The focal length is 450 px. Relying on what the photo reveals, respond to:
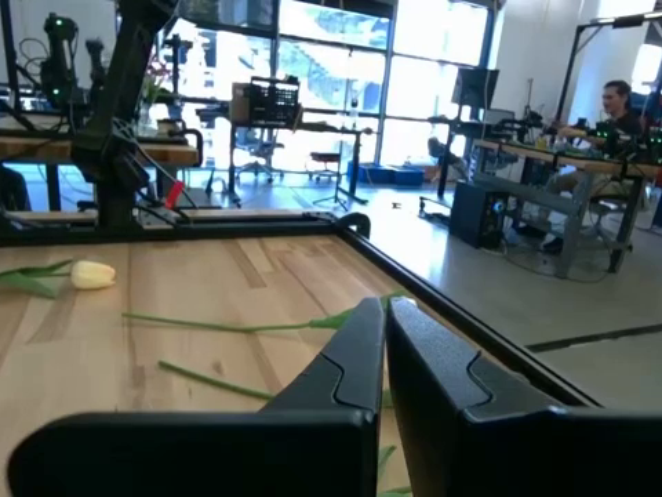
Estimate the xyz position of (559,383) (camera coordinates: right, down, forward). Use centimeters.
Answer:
(21.3, 12.5, 40.8)

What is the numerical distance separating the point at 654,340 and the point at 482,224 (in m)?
1.460

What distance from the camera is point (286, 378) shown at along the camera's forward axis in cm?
40.6

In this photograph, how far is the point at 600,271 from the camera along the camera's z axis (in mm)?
3230

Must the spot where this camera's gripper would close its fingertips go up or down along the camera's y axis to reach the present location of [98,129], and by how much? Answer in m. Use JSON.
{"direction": "up", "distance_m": 0.187}

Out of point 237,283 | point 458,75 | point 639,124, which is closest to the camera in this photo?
point 237,283

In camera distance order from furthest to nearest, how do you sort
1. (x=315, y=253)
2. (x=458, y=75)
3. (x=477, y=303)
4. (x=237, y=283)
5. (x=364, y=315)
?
(x=458, y=75)
(x=477, y=303)
(x=315, y=253)
(x=237, y=283)
(x=364, y=315)

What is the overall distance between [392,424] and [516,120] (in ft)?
12.671

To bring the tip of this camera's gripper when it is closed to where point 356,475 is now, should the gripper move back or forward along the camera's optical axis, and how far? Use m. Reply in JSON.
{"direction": "back", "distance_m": 0.073}

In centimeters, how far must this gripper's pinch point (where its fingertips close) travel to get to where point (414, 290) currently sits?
50.8

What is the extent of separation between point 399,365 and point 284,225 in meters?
0.721

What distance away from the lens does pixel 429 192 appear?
5142 millimetres

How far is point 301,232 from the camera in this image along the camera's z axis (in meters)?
0.807

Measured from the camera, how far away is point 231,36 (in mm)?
4348

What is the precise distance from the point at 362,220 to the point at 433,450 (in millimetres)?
770

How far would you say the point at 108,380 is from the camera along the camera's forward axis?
385 millimetres

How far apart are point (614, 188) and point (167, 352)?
356.1 centimetres

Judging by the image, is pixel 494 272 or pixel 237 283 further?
pixel 494 272

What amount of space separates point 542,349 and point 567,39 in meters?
4.019

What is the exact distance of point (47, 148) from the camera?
152.8cm

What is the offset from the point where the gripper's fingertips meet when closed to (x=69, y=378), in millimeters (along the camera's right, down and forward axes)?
(-232, 91, 273)

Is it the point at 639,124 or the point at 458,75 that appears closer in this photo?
the point at 639,124

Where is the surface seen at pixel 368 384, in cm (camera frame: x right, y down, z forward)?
(0.6, 2.0, 6.5)

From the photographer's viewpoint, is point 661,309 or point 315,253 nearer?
point 315,253

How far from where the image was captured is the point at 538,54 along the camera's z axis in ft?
15.928

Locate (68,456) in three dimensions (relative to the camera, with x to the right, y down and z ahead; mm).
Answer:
(-20, 16, 35)

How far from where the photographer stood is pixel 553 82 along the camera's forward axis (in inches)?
188.30
